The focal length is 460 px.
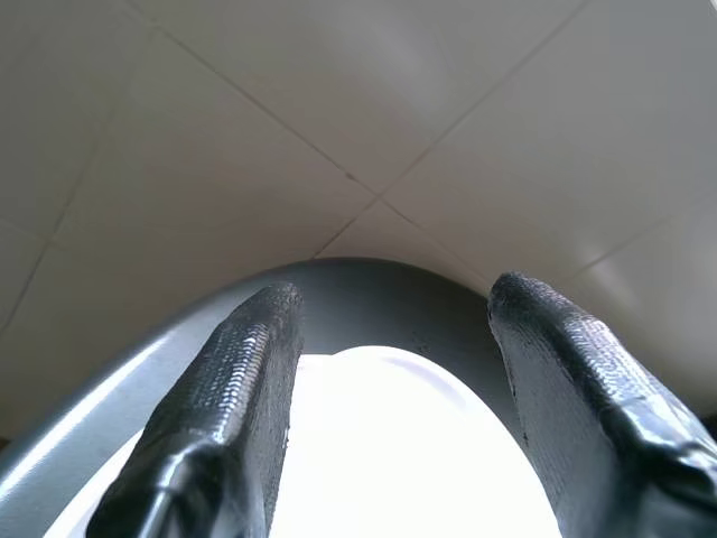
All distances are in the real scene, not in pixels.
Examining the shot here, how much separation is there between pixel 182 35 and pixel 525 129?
0.252 metres

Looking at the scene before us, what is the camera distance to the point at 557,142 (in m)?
0.348

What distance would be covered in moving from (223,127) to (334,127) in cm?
8.4

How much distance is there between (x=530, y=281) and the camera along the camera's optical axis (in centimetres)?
9.0

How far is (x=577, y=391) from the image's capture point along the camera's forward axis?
6.3 cm

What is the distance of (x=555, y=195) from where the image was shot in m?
0.381

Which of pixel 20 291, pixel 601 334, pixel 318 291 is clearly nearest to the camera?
pixel 601 334

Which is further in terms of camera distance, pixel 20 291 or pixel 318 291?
pixel 20 291

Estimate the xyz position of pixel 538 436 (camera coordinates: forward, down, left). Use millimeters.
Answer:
(78, 30, -31)

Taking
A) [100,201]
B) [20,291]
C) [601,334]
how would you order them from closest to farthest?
[601,334]
[100,201]
[20,291]

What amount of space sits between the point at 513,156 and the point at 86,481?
1.105 ft

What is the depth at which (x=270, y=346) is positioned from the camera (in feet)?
0.235

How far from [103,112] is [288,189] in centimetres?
14.7

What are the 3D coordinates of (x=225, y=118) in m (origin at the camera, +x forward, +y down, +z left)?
(0.336, -0.109, 0.099)

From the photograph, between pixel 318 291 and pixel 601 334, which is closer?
pixel 601 334

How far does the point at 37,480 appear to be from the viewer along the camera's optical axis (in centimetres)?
12.4

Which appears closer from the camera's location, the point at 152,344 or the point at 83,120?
the point at 152,344

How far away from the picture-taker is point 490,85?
1.045 feet

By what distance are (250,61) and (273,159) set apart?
0.250 feet

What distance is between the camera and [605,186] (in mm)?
375

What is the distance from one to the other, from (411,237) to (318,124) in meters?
0.133

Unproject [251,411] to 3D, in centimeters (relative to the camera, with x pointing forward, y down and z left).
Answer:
(6.2, 2.0, 1.5)

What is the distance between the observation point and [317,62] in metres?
0.308
